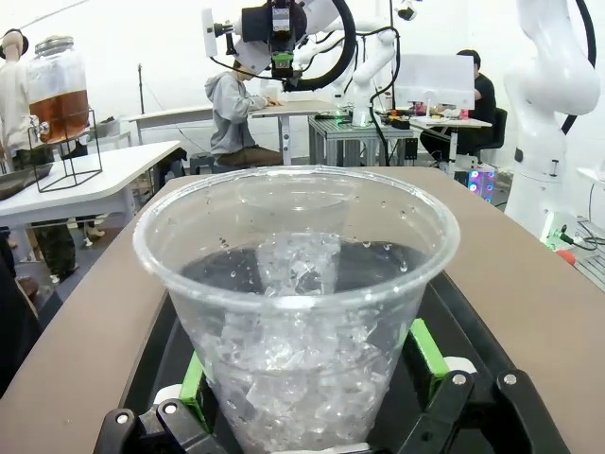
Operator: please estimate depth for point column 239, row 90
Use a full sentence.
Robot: Measured from the camera, point column 239, row 90 is 2.101 metres away.
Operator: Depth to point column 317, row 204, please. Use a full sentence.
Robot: The range from the camera to point column 317, row 204 is 0.147 metres.
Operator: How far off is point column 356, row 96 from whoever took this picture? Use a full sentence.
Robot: Looking through the camera, point column 356, row 96 is about 2.171 metres away.
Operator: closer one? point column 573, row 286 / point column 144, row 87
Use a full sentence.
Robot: Between point column 573, row 286 and point column 144, row 87, the lens is nearest to point column 573, row 286.
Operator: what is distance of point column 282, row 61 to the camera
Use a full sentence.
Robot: The z-distance from the camera to point column 282, row 61 is 0.342 metres.
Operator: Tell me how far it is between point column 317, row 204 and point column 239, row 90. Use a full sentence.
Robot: The vector from point column 317, row 204 to point column 239, row 90 has a length of 2.253 metres.
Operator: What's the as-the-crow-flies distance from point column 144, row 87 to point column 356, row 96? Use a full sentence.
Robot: The distance from point column 144, row 87 to point column 356, row 96 is 2.604 metres.
